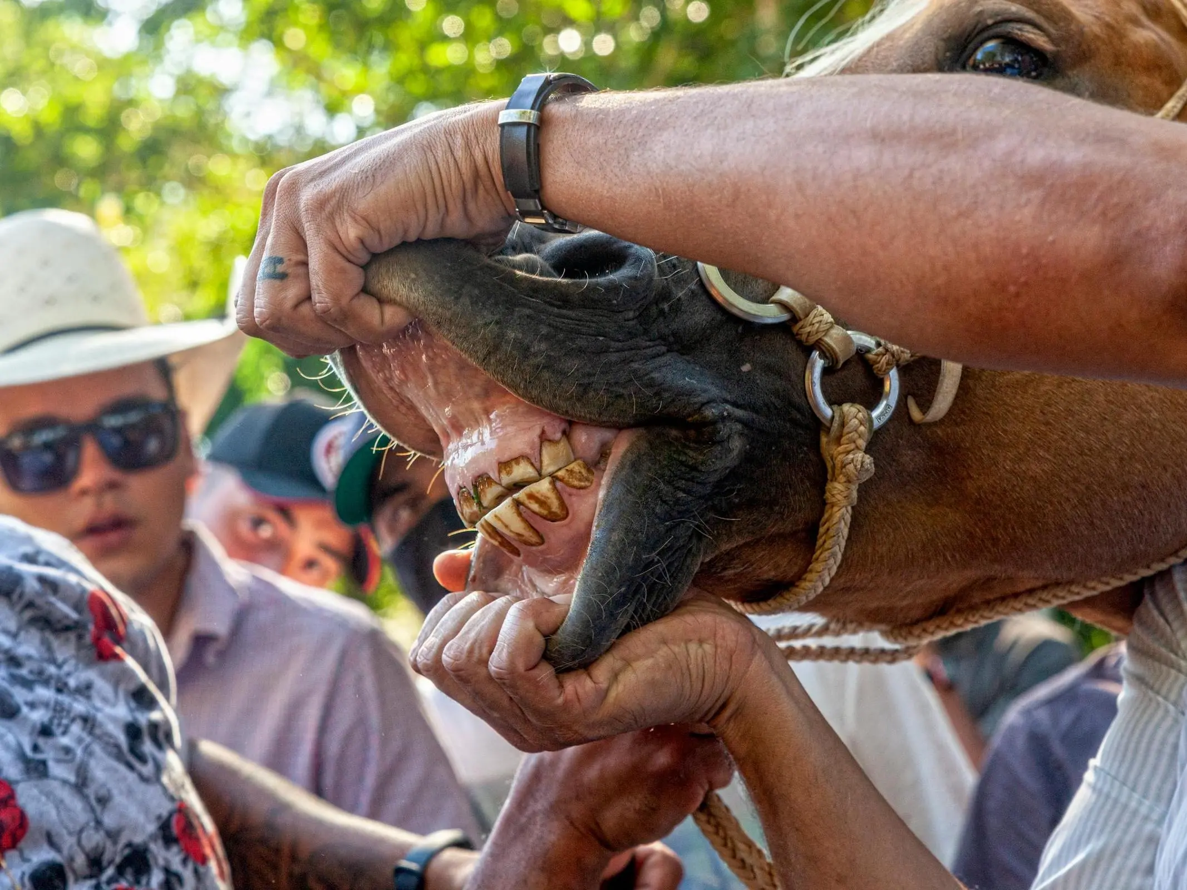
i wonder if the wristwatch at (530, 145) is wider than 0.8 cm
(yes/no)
Yes.
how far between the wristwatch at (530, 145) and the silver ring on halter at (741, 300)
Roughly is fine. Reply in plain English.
Taking depth into account, the wristwatch at (530, 145) and the silver ring on halter at (741, 300) are 17 cm apart.
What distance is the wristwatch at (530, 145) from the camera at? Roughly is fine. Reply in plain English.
The wristwatch at (530, 145) appears at a camera distance of 86 cm.
